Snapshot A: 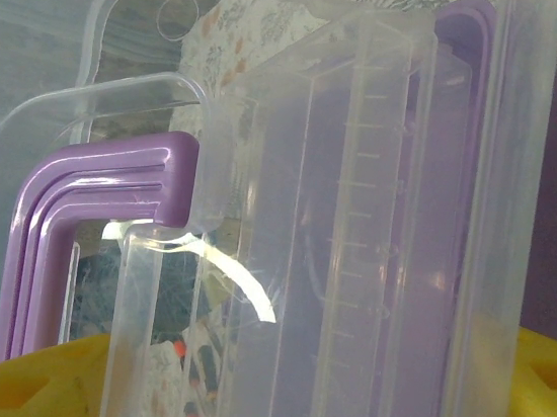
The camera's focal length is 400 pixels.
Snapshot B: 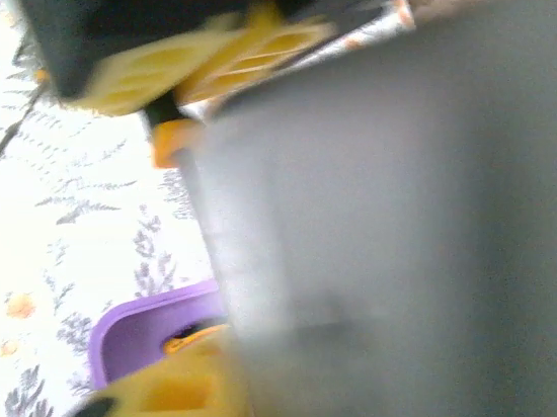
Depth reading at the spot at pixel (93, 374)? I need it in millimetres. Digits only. 216
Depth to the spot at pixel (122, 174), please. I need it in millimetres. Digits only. 324
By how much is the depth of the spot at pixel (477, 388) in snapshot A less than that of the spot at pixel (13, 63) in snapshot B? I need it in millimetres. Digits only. 232
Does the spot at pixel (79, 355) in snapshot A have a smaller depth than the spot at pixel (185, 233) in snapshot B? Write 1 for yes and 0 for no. 1
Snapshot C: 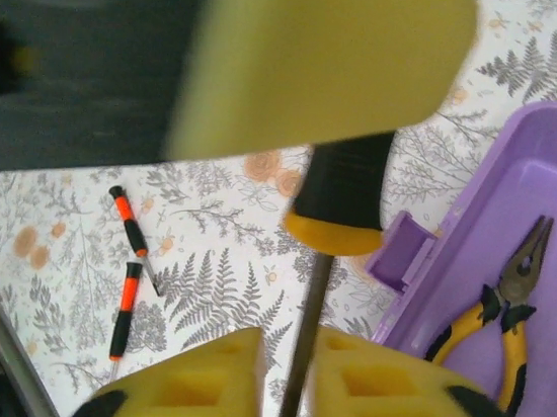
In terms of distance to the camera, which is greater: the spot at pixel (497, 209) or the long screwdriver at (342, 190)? spot at pixel (497, 209)
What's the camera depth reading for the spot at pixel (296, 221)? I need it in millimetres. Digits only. 64
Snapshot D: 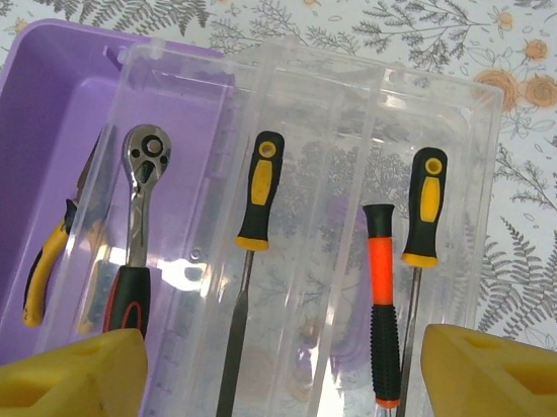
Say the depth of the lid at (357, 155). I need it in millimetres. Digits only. 324
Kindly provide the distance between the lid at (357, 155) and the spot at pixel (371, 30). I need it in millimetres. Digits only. 115
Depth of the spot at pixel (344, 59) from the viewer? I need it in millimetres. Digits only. 336
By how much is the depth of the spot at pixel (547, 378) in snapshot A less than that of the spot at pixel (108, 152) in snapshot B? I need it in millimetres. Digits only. 252
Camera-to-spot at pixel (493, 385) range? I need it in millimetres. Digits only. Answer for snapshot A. 66
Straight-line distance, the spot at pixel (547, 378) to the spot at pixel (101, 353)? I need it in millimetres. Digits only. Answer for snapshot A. 83
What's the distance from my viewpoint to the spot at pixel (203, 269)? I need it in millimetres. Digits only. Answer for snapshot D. 311
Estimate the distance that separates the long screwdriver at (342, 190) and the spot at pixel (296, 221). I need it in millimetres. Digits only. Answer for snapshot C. 9
